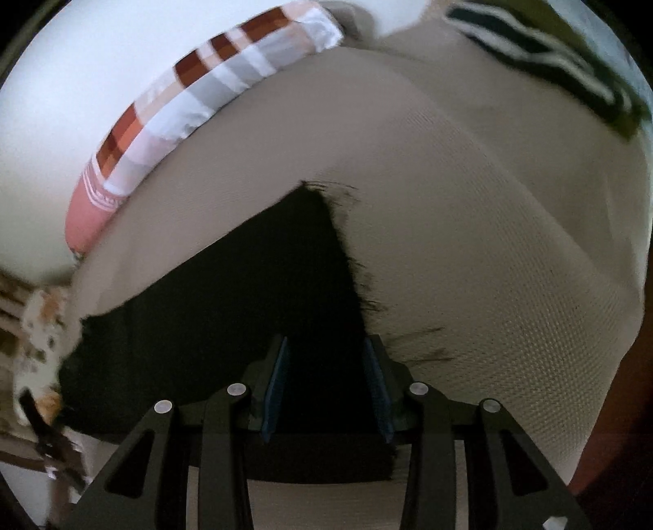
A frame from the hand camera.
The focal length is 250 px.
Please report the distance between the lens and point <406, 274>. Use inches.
5.3 inches
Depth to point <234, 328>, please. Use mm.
166 millimetres
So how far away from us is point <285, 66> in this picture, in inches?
12.3 inches
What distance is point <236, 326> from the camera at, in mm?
165 millimetres
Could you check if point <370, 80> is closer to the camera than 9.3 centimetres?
No
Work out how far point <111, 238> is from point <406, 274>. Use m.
0.607 metres
